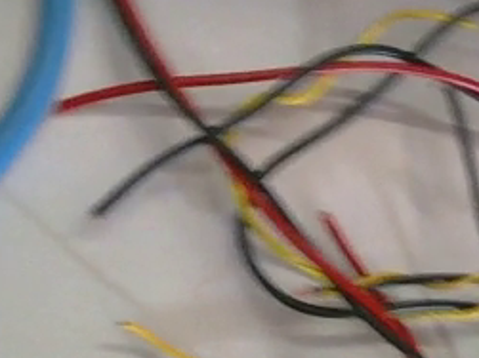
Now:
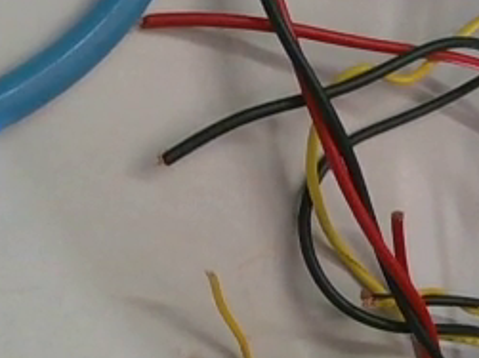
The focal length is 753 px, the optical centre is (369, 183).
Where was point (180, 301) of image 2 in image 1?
[141, 326]
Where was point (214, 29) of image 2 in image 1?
[117, 99]
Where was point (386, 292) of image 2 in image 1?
[334, 286]
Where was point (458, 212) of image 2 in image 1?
[410, 202]
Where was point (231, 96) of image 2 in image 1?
[150, 148]
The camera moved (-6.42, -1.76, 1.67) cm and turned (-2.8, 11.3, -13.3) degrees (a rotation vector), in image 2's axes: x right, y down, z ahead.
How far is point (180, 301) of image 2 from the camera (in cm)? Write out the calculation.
Same point in image 1: (141, 326)
Lens distortion: small
With the camera's turn undone = (141, 326) rotated by (2.8, -11.3, 13.3) degrees = (-56, 221)
Parallax in x = -56 - 180 = -236 px
Pixels from centre = -56 - 369 = -425 px
Depth = (focal length * move right - pixels from centre * move ahead) / parallax = (753 * (-6.42) - (-425) * 1.67) / (-236) = (-4834.26 - (-709.75)) / (-236) = -4124.51 / (-236) = 17.5 cm
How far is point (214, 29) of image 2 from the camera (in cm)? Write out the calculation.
Same point in image 1: (117, 99)
Lens distortion: small
With the camera's turn undone = (117, 99) rotated by (2.8, -11.3, 13.3) degrees = (-30, -27)
Parallax in x = -30 - 214 = -244 px
Pixels from centre = -30 - 369 = -399 px
Depth = (focal length * move right - pixels from centre * move ahead) / parallax = (753 * (-6.42) - (-399) * 1.67) / (-244) = (-4834.26 - (-666.33)) / (-244) = -4167.93 / (-244) = 17.1 cm
